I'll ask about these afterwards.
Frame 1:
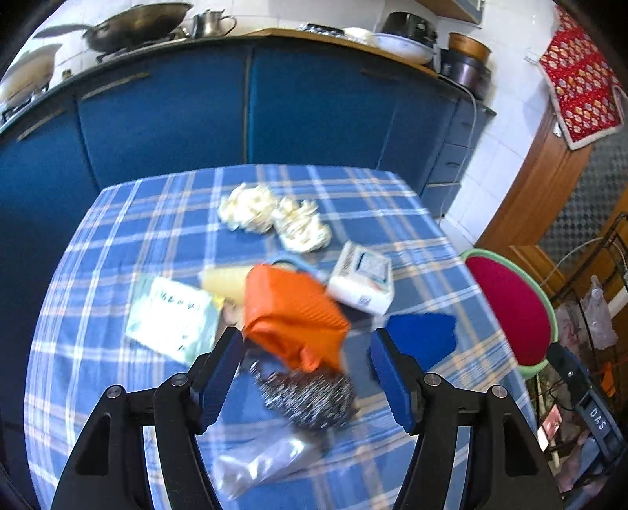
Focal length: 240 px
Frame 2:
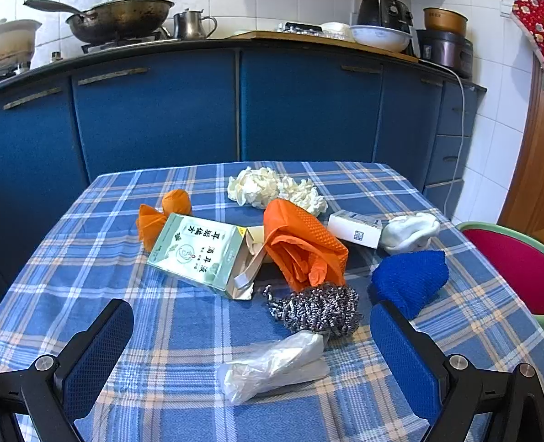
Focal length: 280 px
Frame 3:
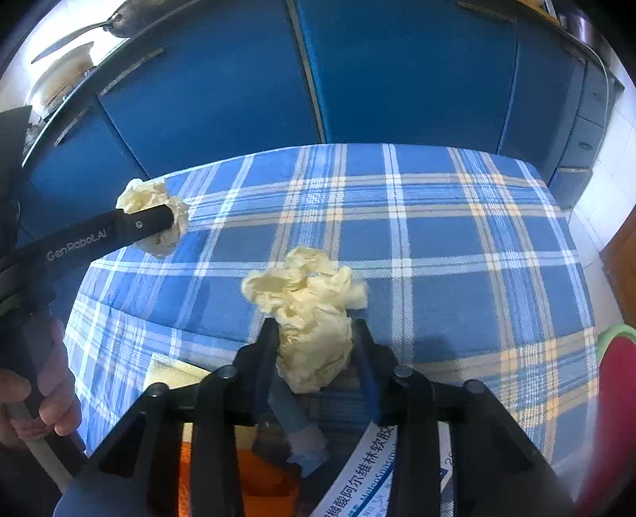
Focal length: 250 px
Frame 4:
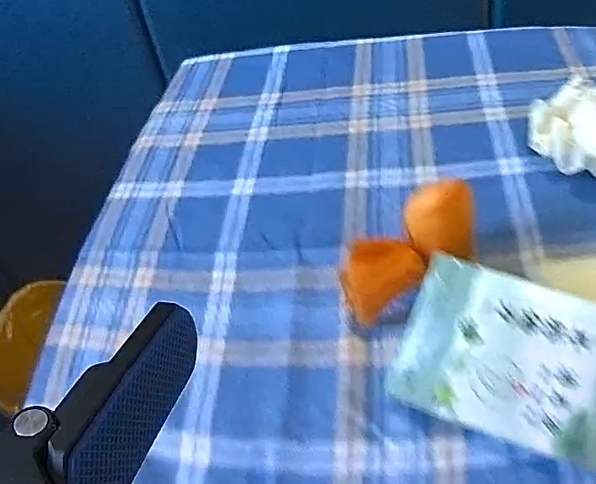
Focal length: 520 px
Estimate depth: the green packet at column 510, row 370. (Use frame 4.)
Around 0.165 m
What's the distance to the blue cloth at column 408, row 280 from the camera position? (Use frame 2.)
Around 0.218 m
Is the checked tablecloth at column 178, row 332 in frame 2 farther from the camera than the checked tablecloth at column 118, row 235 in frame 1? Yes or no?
No
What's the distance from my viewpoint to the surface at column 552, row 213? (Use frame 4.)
Around 0.243 m
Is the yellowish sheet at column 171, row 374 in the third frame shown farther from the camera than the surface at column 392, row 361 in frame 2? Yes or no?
Yes
